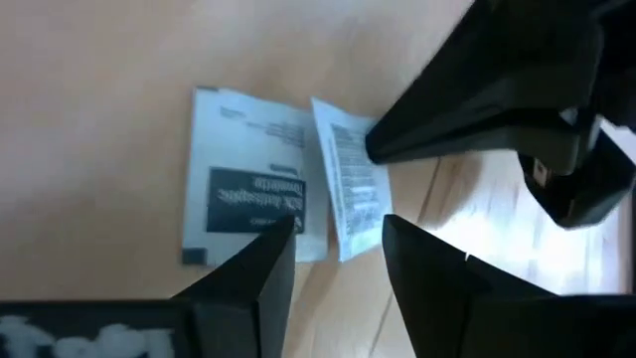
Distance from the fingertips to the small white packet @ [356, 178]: 27 millimeters.
